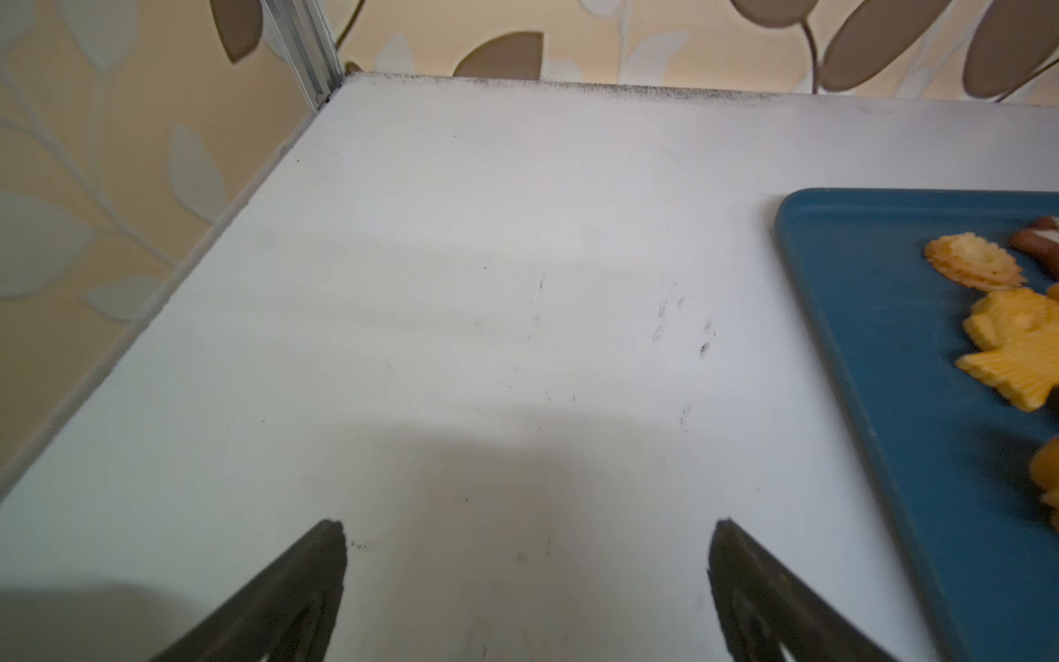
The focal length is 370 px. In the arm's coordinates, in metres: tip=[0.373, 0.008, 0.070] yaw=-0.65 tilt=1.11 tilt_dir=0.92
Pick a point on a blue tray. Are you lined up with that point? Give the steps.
Blue tray: pixel (950, 444)
Going straight down, the gripper lands at: (526, 568)
Offset right in the image ≈ 0.183 m
Offset up in the image ≈ 0.041 m
Image right, in the arm's axes = (cos(yaw), sin(yaw)) = (cos(-0.65), sin(-0.65)) = (0.796, -0.605)
Image up, in the arm's axes = (-sin(yaw), cos(yaw)) = (0.605, 0.796)
Move = offset right × image right + offset up × image up = 0.183 × (0.796, -0.605) + 0.041 × (0.605, 0.796) = (0.170, -0.078) m
Target = tip + move = (0.373, 0.008) + (0.170, -0.078) = (0.543, -0.070) m
Length of the move = √(0.170² + (-0.078)²) = 0.187 m
Lined up (within 0.02 m)? 0.187 ≥ 0.02, so no
